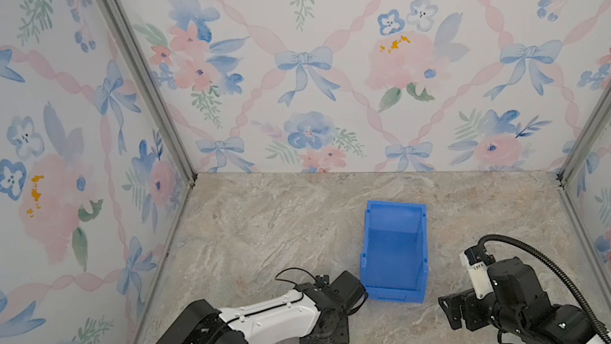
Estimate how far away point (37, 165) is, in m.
0.646
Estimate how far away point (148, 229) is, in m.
1.050
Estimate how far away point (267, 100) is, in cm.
105.7
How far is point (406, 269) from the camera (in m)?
1.052
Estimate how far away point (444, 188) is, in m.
1.197
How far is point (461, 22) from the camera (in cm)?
90.6
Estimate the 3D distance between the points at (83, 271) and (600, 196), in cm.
126.9
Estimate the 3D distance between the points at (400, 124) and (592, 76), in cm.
49.7
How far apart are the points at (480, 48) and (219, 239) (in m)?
0.833
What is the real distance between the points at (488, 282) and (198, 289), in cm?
70.8
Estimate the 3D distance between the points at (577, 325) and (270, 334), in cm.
43.0
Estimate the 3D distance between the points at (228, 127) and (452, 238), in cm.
70.7
